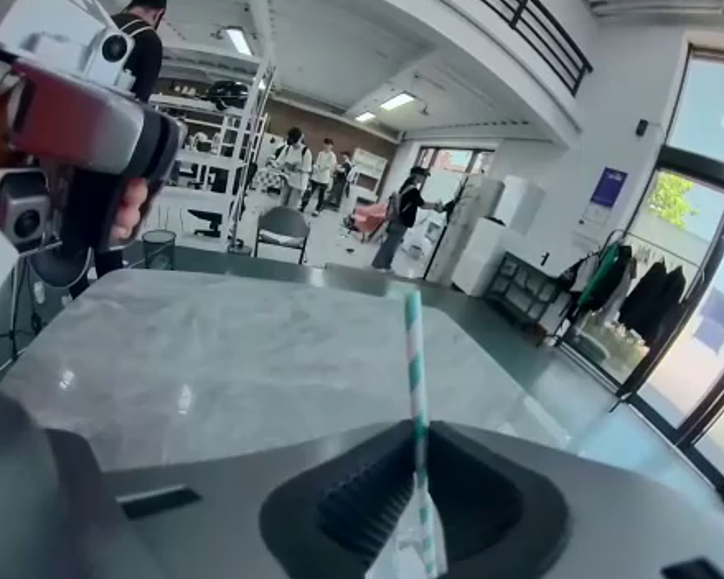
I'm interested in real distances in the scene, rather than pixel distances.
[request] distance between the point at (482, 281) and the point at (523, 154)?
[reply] 1.95 metres
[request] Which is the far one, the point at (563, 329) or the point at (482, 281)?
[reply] the point at (482, 281)
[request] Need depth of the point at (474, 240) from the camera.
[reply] 3.07 metres
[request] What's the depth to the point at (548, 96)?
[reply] 1.79 metres
